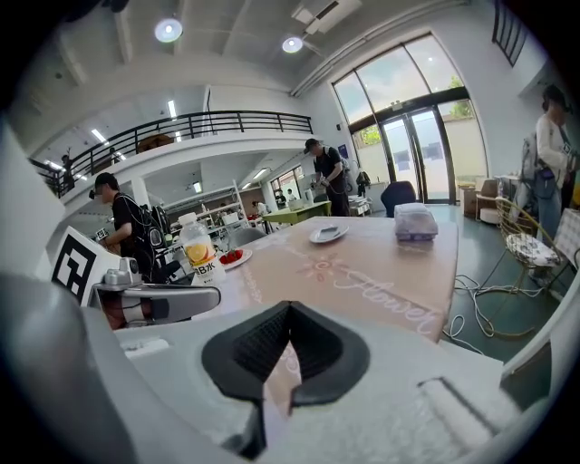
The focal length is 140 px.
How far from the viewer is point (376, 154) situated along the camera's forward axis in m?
3.30

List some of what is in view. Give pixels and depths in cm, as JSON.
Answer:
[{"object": "bottle", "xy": [199, 254], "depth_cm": 26.2}, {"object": "bag", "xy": [414, 223], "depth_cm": 25.2}]

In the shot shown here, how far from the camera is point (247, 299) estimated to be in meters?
0.25

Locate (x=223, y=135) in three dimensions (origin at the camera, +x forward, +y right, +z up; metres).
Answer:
(2.564, -1.560, 2.212)

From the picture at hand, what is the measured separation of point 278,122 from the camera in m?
3.48

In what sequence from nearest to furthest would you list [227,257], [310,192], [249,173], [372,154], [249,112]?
[227,257] < [310,192] < [249,112] < [372,154] < [249,173]

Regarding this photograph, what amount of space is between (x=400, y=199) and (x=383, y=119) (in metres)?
3.28

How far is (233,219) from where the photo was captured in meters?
3.02

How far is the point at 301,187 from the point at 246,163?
214.0cm

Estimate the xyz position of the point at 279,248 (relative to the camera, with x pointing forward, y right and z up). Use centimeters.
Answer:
(47.4, -4.2, -5.9)

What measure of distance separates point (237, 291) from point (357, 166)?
458.4 centimetres

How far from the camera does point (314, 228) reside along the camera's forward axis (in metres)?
0.59

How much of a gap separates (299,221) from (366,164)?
11.850 feet

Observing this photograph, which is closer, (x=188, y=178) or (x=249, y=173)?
(x=188, y=178)

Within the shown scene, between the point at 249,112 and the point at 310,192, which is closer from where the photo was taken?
the point at 310,192

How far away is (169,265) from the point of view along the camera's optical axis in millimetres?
1861

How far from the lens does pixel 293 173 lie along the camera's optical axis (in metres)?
5.33

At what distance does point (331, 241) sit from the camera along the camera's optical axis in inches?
16.23
